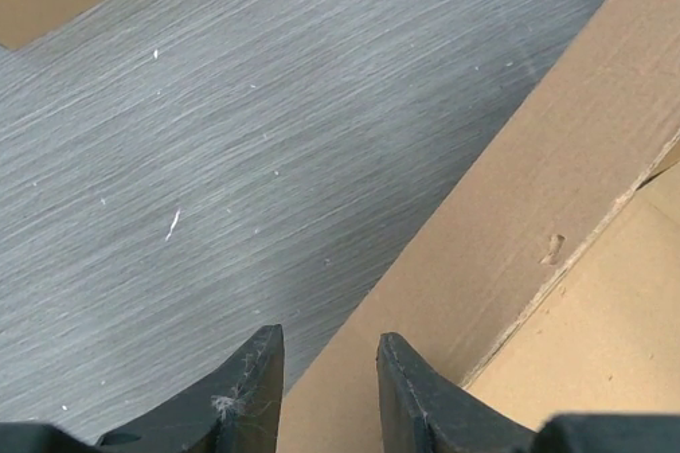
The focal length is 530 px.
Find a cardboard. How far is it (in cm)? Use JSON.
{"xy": [673, 36], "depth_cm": 15.3}
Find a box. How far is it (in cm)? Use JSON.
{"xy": [649, 328], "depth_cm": 34.1}
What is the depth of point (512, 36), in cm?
34.9
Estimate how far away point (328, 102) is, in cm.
36.3
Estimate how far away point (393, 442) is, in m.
0.115
